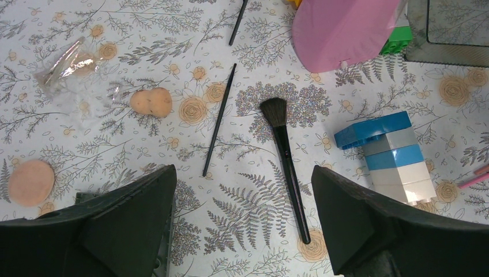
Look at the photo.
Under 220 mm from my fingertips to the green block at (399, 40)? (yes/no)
No

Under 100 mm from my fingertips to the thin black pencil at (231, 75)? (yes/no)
No

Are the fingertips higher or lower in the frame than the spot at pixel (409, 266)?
Higher

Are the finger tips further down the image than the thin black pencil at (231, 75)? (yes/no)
Yes

